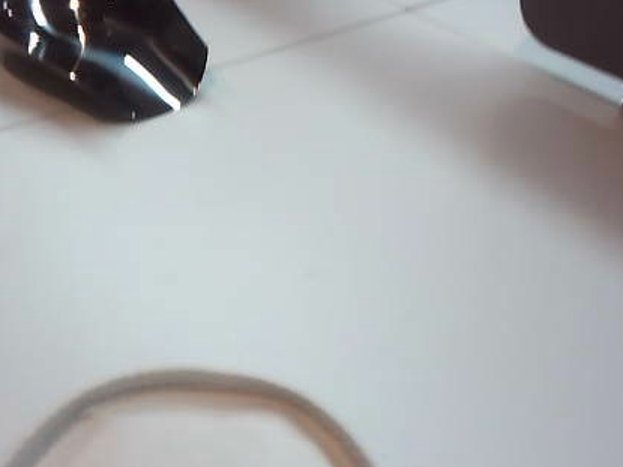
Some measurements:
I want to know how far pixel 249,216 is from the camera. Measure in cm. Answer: Somewhere near 33.4 cm.
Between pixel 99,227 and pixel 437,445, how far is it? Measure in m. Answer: Roughly 0.179 m in a straight line.
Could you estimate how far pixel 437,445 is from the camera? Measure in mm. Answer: 244 mm.
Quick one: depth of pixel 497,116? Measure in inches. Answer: Roughly 17.1 in.
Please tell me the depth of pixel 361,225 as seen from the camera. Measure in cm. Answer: It's roughly 33.7 cm from the lens.
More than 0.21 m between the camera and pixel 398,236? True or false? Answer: true
